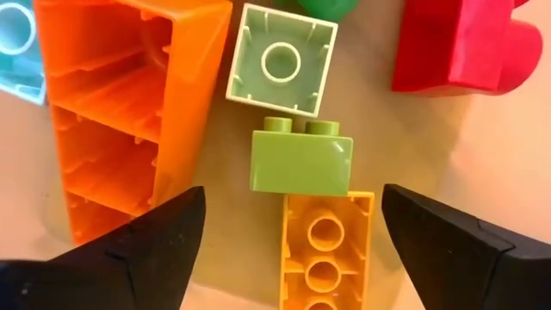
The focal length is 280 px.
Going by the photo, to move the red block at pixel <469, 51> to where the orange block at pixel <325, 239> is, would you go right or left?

left

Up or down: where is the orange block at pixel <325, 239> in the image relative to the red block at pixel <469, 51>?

down

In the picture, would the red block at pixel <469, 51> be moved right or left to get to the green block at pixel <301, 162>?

left

